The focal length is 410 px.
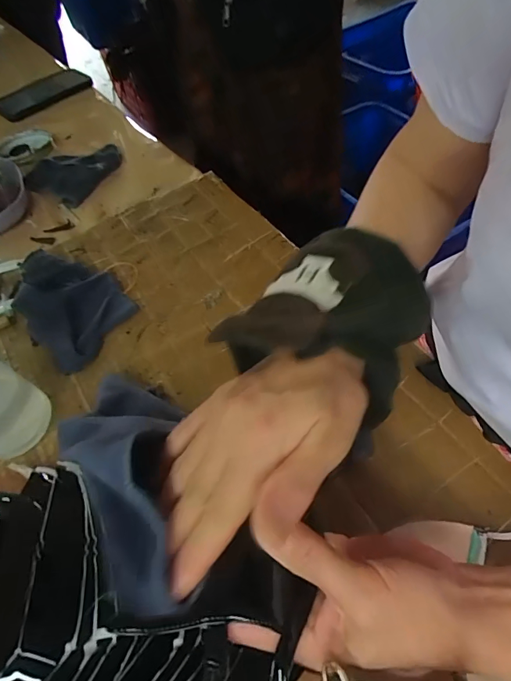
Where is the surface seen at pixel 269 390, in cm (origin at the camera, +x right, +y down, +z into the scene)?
(0.7, 2.6, 21.2)

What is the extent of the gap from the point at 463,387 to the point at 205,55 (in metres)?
0.799

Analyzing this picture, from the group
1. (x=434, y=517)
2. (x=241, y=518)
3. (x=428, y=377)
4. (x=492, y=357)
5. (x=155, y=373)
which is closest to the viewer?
(x=241, y=518)

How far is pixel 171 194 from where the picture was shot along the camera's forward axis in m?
0.513

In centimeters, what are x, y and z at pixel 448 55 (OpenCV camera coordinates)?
(11.4, -16.8, 24.0)

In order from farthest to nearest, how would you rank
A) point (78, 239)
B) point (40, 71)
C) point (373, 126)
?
point (373, 126) → point (40, 71) → point (78, 239)

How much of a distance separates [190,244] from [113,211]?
0.128 m

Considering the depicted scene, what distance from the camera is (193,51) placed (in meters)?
0.781

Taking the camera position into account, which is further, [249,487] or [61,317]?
[61,317]

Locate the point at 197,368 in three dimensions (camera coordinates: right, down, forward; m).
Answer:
(-0.053, 0.025, 0.377)

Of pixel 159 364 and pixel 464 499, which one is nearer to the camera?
pixel 464 499

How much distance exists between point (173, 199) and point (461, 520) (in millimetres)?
451

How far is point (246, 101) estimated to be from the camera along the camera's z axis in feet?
3.146

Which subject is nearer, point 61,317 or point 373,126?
point 61,317

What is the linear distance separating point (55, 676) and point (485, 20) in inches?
15.83

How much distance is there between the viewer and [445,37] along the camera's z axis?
241 mm

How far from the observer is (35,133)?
2.053 ft

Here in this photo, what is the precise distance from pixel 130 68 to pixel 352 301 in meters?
2.069

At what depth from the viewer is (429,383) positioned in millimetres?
343

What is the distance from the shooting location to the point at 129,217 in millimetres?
496

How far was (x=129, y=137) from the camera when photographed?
2.359 ft

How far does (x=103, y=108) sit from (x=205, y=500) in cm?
71.4

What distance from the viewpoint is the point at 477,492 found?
11.90 inches
